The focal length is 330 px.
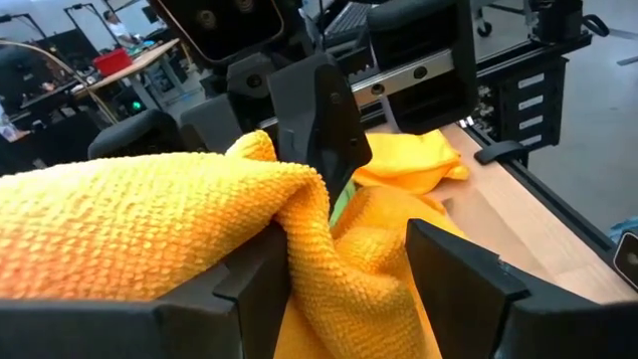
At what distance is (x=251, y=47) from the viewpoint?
157 mm

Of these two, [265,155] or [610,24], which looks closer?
[265,155]

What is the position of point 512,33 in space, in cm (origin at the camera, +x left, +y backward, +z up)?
(-163.4, -271.9, 122.8)

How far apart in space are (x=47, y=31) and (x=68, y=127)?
151.4cm

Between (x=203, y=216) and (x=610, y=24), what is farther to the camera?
(x=610, y=24)

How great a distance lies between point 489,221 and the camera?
1.200 ft

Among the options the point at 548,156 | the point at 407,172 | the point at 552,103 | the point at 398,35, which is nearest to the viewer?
the point at 398,35

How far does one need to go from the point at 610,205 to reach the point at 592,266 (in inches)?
52.81

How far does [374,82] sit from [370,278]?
0.09m

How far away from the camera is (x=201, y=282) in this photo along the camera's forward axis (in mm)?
66

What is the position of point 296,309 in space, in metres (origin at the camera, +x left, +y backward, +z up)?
(0.007, -0.095, -0.038)

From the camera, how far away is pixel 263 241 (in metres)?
0.09

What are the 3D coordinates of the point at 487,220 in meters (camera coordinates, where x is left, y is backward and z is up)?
(-0.192, -0.368, -0.047)

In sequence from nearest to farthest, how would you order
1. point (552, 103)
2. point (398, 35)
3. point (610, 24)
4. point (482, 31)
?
point (398, 35), point (552, 103), point (610, 24), point (482, 31)

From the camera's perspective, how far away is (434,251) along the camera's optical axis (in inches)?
3.40

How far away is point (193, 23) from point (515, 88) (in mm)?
637

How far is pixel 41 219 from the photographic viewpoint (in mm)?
62

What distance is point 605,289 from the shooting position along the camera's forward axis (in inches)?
10.59

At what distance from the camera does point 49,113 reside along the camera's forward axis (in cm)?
361.0

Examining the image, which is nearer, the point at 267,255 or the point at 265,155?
the point at 267,255

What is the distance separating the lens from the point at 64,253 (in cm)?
6.1

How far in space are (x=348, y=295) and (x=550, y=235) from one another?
328 millimetres

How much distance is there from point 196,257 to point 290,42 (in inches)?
4.80
